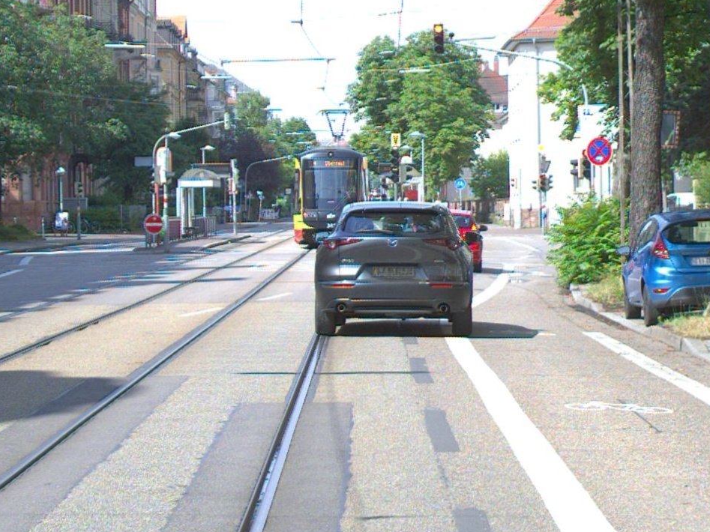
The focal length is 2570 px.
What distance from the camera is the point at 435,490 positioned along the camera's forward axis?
13.6 m

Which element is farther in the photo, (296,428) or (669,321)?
(669,321)

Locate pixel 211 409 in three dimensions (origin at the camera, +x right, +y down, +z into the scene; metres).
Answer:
(-1.04, 1.04, 18.69)

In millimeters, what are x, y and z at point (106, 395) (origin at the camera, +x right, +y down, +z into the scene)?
(-1960, 1014, 20322)

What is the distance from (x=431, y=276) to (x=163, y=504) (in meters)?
15.8

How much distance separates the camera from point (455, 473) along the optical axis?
14.5m

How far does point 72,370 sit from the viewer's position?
2312 cm

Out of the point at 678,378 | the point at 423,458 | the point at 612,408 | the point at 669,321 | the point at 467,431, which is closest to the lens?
the point at 423,458

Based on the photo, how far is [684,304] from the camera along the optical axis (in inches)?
1277

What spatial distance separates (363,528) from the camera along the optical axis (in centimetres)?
1199

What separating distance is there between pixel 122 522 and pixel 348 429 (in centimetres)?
521

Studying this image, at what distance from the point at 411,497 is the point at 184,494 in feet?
3.84

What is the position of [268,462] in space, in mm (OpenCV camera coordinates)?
(-513, 1150, 15131)

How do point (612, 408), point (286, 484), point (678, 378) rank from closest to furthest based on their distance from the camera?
1. point (286, 484)
2. point (612, 408)
3. point (678, 378)

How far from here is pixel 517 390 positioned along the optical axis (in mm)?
20683

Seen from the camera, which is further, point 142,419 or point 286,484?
point 142,419

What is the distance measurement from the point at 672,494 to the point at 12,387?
9.03 m

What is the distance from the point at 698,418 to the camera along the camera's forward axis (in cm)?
1879

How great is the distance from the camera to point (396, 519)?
40.5ft

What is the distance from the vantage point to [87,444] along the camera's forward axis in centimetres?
1616

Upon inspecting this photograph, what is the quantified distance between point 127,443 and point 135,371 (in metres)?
7.05

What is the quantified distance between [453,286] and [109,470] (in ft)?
44.5

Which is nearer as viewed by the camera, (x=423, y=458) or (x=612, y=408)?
(x=423, y=458)
